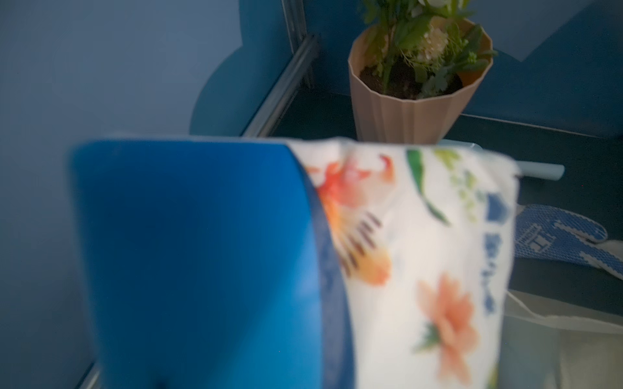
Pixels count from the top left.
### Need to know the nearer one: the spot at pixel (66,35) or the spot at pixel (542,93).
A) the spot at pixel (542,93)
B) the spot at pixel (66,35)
B)

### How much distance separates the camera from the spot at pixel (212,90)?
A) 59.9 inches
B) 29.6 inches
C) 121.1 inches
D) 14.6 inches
D)

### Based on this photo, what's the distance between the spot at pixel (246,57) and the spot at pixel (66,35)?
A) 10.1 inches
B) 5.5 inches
A)

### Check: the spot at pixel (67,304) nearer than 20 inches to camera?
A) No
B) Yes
B)

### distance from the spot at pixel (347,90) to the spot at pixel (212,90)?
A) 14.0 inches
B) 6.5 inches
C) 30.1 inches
A)

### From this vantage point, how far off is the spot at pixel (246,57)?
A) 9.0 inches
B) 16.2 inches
B)

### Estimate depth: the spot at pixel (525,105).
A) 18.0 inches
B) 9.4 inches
A)

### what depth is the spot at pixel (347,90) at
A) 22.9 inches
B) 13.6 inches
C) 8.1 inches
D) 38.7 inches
A)

